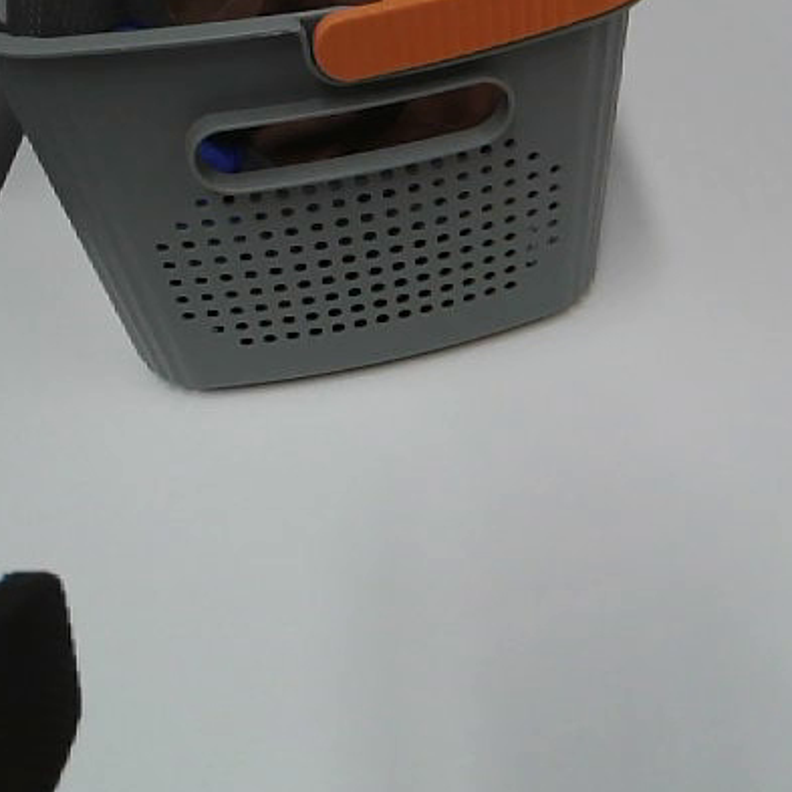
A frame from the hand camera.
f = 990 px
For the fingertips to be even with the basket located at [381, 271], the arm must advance 31.7 cm.
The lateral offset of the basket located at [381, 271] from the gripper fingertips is 2.8 cm to the left.
